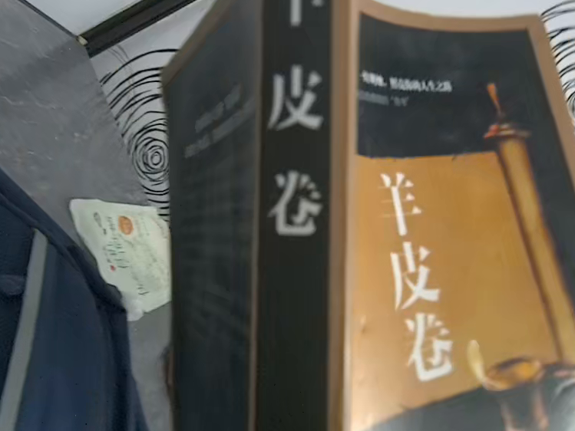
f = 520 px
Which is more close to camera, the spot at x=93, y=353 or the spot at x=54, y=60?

The spot at x=93, y=353

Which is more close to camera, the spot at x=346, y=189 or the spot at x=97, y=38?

The spot at x=346, y=189

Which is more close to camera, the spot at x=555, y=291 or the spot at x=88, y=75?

The spot at x=555, y=291

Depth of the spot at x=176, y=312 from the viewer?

Approximately 15.0 centimeters

